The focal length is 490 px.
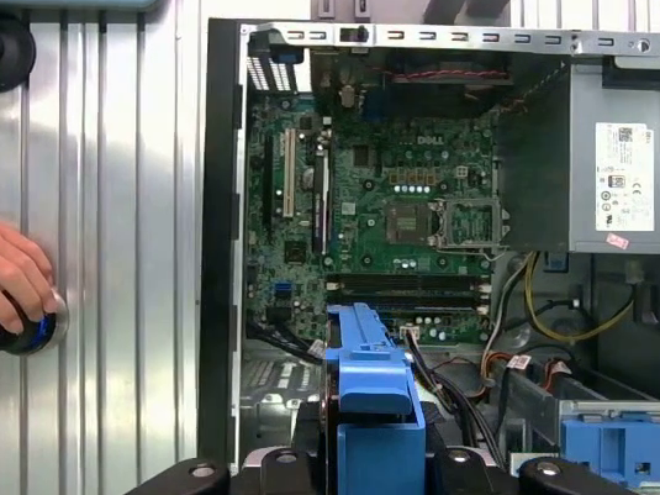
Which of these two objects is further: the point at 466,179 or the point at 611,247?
the point at 466,179

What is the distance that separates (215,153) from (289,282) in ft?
0.61

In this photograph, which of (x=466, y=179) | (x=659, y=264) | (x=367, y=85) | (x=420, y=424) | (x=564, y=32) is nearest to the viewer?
(x=420, y=424)

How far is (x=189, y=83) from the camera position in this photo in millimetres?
504

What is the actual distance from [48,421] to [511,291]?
486 millimetres

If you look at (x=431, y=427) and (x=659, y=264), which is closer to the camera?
(x=431, y=427)

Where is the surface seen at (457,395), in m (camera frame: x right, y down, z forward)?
(0.110, 0.128, 0.426)

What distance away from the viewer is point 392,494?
0.387ft

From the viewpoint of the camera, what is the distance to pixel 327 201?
0.41 m

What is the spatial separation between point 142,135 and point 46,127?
0.10 meters

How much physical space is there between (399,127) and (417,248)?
0.12 m

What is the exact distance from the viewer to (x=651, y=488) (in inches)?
13.41

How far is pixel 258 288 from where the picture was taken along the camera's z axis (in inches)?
18.94

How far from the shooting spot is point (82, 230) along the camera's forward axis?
19.83 inches

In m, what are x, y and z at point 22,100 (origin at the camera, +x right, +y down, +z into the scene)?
(-0.319, -0.153, 0.502)

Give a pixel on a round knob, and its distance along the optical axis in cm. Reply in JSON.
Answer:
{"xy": [21, 341], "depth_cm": 45.2}

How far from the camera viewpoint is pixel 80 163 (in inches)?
19.81

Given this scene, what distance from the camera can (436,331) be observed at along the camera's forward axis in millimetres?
481
